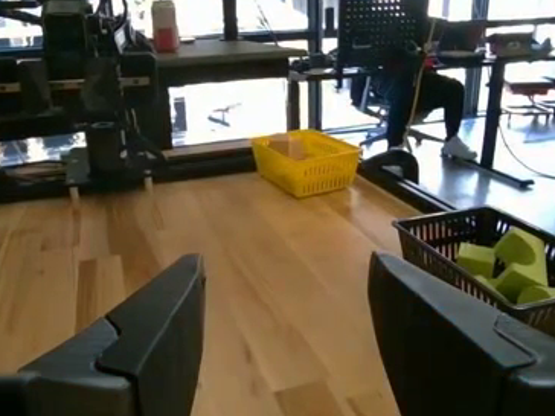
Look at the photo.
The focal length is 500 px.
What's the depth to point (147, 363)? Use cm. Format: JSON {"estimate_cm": 6.4}
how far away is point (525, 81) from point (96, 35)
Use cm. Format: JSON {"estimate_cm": 432.9}
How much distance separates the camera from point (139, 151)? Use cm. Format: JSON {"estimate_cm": 75.7}
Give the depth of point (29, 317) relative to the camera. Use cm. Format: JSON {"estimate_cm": 42.6}
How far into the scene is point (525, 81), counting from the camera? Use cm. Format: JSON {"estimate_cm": 415.9}
